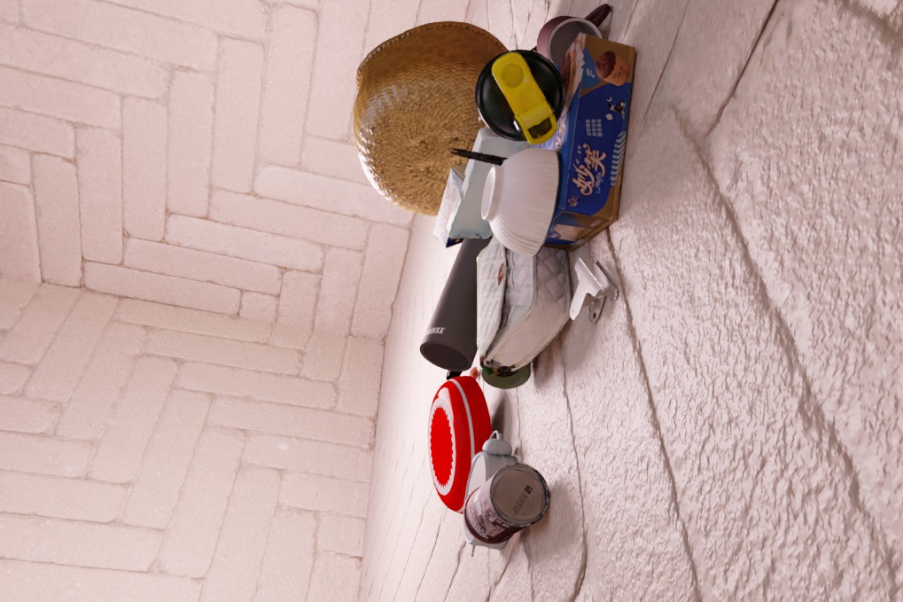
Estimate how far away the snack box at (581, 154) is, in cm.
93.0
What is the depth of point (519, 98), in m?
0.878
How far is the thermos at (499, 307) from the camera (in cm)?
112.7
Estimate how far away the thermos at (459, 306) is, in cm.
125.9
